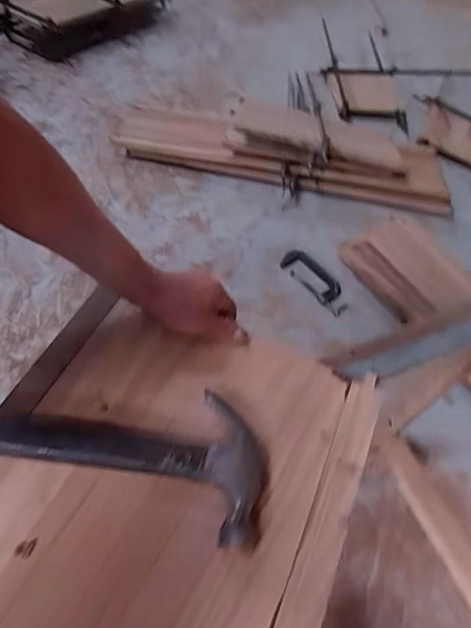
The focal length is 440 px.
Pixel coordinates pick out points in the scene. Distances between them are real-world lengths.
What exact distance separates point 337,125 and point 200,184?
702mm

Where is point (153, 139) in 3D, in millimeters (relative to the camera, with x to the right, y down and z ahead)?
(-317, -675, 1664)

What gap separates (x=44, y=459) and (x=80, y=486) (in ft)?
0.14

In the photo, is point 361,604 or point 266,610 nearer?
point 266,610

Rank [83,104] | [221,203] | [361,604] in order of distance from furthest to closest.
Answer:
1. [83,104]
2. [221,203]
3. [361,604]

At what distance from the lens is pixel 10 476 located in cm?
39.5

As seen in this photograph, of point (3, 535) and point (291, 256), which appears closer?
point (3, 535)

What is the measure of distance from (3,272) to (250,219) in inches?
35.30

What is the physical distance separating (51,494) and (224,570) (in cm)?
16.4

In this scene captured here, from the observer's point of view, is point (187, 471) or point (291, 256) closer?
point (187, 471)

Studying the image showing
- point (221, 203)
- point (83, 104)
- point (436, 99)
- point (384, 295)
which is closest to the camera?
point (384, 295)

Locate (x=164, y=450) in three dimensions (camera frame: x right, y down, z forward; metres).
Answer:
(-0.065, 0.124, 0.403)

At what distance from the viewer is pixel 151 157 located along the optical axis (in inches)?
67.93

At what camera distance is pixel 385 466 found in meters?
1.04

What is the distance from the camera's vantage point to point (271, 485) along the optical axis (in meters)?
0.42

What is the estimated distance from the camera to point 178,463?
1.300 ft

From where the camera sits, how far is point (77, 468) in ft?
1.31

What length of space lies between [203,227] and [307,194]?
1.533ft

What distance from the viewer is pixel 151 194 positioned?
5.512 feet

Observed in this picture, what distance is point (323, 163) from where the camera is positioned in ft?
5.21

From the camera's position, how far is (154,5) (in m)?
2.21

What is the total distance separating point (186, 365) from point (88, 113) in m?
1.78

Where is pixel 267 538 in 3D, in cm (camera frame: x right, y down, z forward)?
(2.8, 19.6, 39.5)
